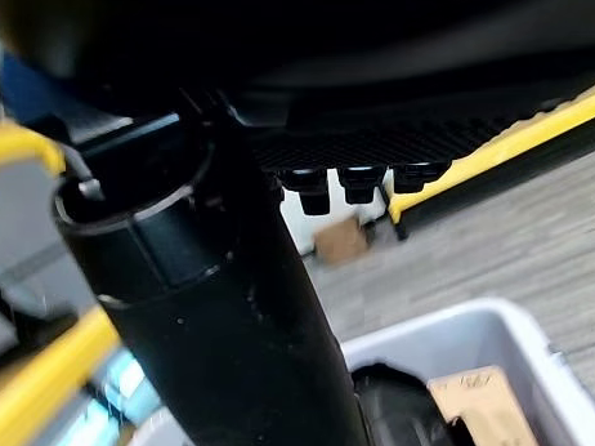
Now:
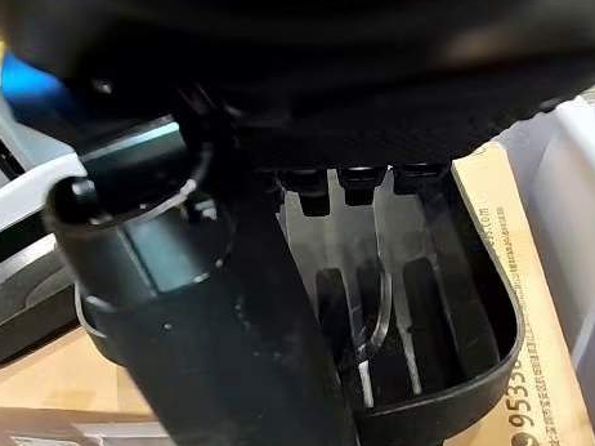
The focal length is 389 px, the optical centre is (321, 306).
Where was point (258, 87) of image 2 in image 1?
on the gripper
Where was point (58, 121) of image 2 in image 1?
on the gripper
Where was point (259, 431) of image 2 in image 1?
on the gripper
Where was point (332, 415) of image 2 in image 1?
on the gripper
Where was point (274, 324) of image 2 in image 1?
on the gripper
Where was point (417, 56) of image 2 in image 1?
on the gripper
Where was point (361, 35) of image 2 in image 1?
on the gripper
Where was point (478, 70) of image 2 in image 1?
on the gripper
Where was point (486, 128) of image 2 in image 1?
on the gripper
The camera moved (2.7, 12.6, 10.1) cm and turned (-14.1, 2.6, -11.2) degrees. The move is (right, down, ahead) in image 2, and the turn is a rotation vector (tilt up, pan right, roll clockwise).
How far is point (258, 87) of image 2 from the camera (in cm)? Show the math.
Same point in image 1: it moves with the camera, so can't triangulate
Depth by eye ≈ 5.3 cm
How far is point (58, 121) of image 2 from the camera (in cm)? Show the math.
Same point in image 1: it moves with the camera, so can't triangulate
Depth by eye ≈ 5.2 cm
